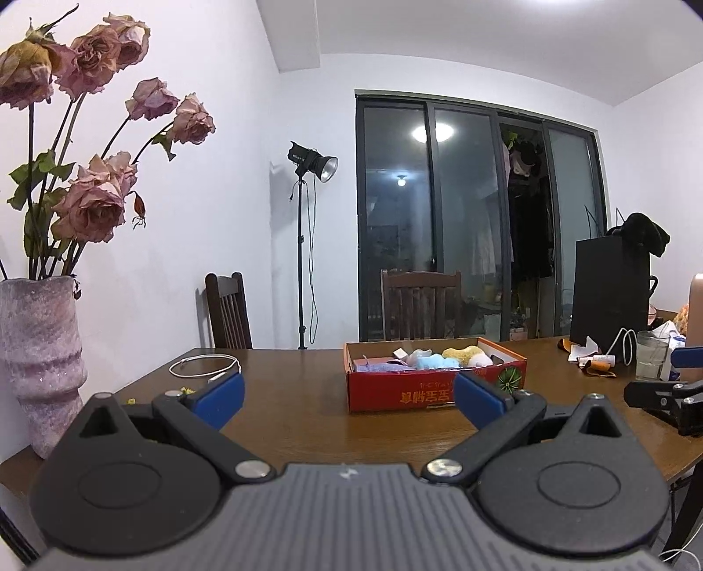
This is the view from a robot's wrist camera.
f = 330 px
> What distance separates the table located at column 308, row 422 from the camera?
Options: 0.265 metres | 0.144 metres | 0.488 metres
0.488 metres
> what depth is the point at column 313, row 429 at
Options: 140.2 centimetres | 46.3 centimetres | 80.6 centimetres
46.3 centimetres
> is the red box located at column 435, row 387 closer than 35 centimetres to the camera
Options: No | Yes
No
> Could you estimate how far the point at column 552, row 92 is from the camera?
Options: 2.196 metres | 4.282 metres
2.196 metres
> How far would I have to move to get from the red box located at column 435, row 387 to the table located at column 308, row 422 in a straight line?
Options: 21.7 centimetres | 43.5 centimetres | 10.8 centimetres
21.7 centimetres
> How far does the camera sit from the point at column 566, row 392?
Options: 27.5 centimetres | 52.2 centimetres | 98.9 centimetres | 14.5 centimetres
52.2 centimetres
